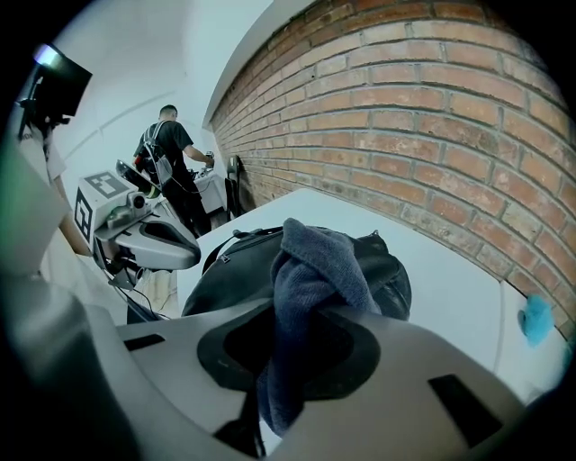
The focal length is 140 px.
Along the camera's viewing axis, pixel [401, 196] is 30.9 centimeters out.
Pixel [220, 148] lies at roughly 160.5 centimeters from the camera.
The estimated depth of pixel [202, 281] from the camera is 19.5 centimeters.
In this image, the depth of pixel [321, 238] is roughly 10.9 centimeters.
